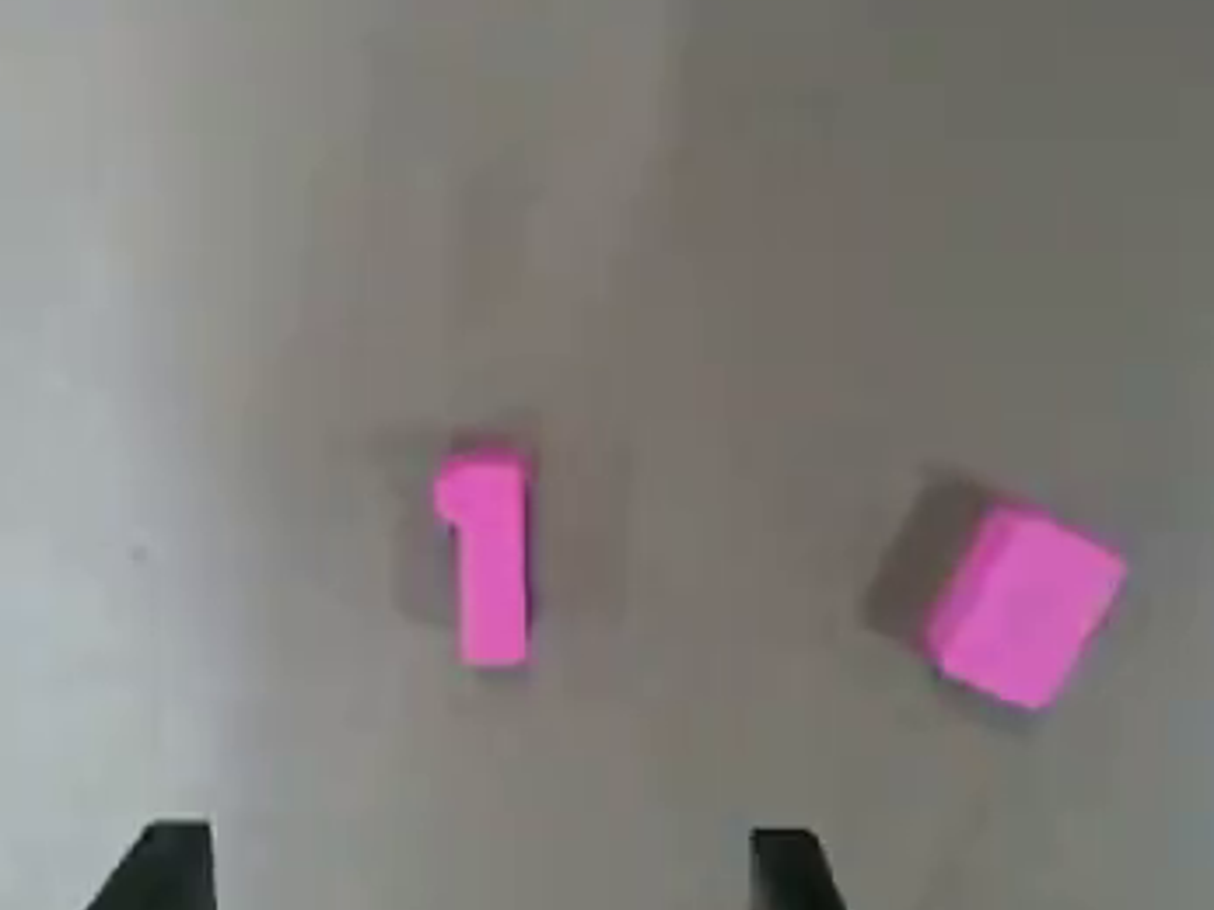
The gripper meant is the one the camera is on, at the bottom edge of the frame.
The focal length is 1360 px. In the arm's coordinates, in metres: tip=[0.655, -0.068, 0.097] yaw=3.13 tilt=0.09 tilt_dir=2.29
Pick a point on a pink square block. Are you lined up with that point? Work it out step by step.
Pink square block: pixel (1023, 603)
Going straight down, the gripper lands at: (490, 626)
Gap right in the image ≈ 0.096 m
Gap up in the image ≈ 0.003 m
Image right, in the arm's axes = (cos(yaw), sin(yaw)) = (cos(3.13), sin(3.13)) = (-1.000, 0.012)
Image up, in the arm's axes = (-sin(yaw), cos(yaw)) = (-0.012, -1.000)
Move = gap right * image right + gap up * image up = 0.096 * (-1.000, 0.012) + 0.003 * (-0.012, -1.000) = (-0.096, -0.002) m
Target = tip + move = (0.655, -0.068) + (-0.096, -0.002) = (0.559, -0.070) m
Distance to move = sqrt((-0.096)^2 + (-0.002)^2) = 0.096 m
Lined up (within 0.02 m)? 0.096 >= 0.02, so no
